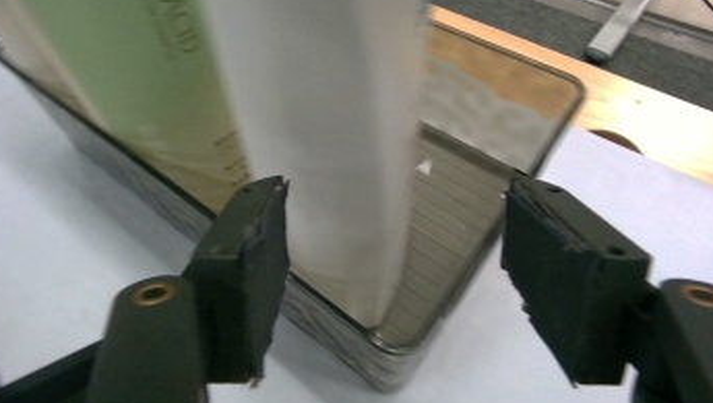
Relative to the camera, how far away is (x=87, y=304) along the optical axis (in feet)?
0.76

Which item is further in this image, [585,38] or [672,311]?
[585,38]

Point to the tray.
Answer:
(499, 236)

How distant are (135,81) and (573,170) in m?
0.24

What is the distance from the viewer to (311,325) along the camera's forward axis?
0.20 m

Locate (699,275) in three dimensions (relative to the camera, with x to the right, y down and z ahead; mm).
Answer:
(177, 38, 231)

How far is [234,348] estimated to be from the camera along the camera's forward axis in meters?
0.07

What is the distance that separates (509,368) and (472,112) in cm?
13.8

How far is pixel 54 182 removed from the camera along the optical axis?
276mm

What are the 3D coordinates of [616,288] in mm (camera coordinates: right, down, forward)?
(41, 14, 71)

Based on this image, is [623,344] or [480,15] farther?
[480,15]

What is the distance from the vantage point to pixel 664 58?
124.1 centimetres

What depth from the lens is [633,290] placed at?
2.78 inches

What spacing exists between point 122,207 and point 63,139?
7.9 centimetres

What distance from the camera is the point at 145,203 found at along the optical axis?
10.39 inches

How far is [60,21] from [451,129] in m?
0.21

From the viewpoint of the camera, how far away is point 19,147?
0.958 ft

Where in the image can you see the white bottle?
[333, 91]

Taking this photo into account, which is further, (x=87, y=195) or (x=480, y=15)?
(x=480, y=15)
